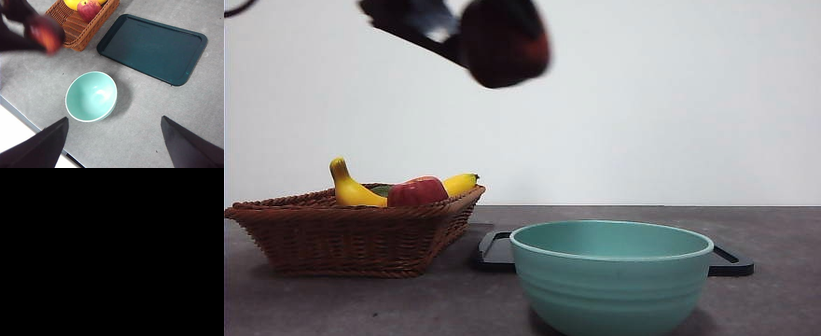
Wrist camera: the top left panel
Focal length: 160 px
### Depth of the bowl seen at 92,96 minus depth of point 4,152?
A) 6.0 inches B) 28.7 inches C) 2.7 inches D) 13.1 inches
D) 13.1 inches

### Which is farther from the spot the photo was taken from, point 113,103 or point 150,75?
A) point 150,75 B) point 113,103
A) point 150,75

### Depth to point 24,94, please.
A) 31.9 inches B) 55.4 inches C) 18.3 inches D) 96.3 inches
C) 18.3 inches

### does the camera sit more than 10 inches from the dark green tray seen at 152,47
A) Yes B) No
A) Yes

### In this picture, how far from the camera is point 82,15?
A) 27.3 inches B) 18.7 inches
B) 18.7 inches

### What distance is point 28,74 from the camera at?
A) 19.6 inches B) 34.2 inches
A) 19.6 inches

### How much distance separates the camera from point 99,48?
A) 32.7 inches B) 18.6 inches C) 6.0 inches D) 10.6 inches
B) 18.6 inches

